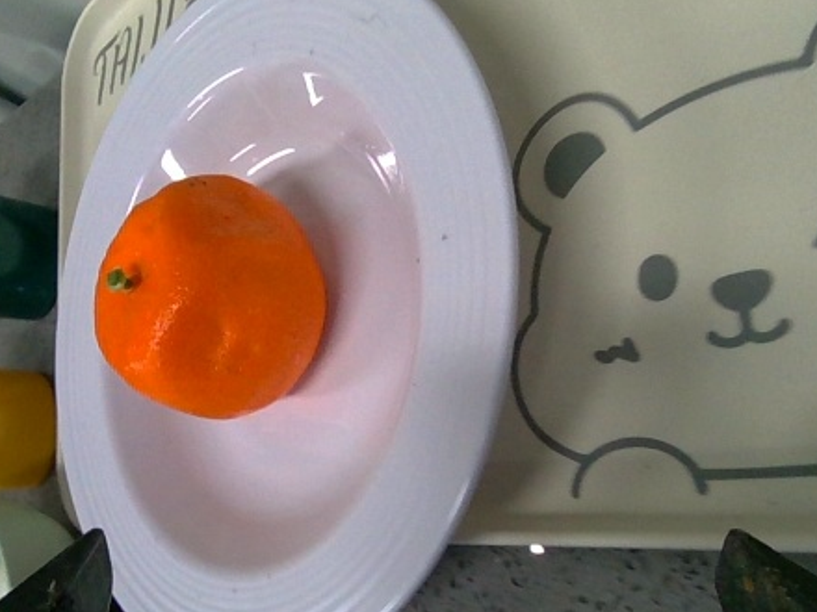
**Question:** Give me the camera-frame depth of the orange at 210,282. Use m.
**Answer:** 0.204

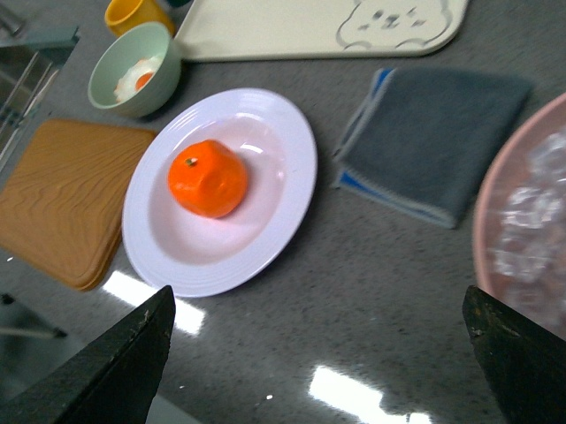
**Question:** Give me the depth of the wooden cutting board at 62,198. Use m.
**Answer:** 0.473

